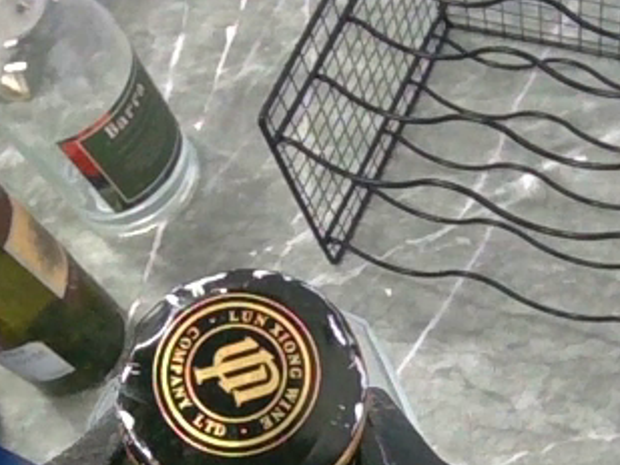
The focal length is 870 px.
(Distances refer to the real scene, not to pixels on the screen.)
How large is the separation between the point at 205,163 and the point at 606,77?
26.8cm

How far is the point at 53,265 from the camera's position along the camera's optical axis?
463 mm

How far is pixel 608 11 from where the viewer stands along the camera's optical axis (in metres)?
0.585

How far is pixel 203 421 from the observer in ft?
0.314

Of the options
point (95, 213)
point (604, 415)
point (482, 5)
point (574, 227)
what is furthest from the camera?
point (482, 5)

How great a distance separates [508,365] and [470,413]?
35 millimetres

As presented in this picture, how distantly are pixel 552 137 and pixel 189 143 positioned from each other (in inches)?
9.26

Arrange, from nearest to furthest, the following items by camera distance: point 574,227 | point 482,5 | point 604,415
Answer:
point 604,415, point 574,227, point 482,5

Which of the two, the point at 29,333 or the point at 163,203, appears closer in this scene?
the point at 29,333

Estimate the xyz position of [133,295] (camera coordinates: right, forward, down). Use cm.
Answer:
(-11.5, 56.4, 4.2)

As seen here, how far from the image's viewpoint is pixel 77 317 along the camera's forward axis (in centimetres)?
48.8

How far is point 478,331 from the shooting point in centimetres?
49.6

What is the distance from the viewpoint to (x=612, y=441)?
448 mm

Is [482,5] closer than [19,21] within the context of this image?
No

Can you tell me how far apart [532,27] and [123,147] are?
0.283 meters

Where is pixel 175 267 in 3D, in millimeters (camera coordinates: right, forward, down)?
(-88, 567, 24)

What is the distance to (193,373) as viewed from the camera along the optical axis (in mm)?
98

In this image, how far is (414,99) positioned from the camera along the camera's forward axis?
584 millimetres

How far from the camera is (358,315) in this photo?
1.705 feet

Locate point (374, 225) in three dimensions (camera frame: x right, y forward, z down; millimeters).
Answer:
(40, 548, -3)

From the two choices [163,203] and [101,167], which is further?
[163,203]

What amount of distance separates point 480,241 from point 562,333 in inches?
2.99

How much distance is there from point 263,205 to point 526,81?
0.188 m
